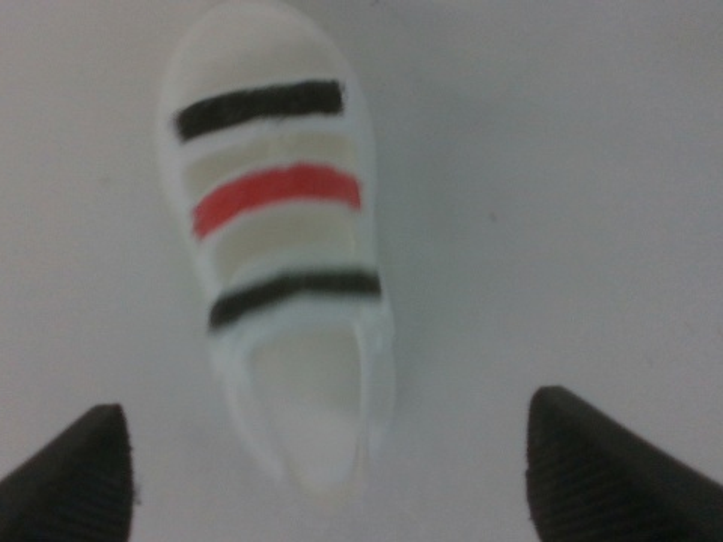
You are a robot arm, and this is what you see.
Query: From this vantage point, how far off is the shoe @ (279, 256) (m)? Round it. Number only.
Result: 0.15
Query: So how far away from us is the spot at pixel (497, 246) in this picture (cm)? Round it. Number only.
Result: 20
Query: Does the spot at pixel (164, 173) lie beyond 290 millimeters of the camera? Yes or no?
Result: no
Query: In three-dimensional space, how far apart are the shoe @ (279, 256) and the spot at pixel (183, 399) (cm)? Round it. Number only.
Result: 6
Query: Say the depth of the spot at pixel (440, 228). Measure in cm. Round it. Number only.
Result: 20
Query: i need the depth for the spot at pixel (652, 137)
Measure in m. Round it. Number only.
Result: 0.20
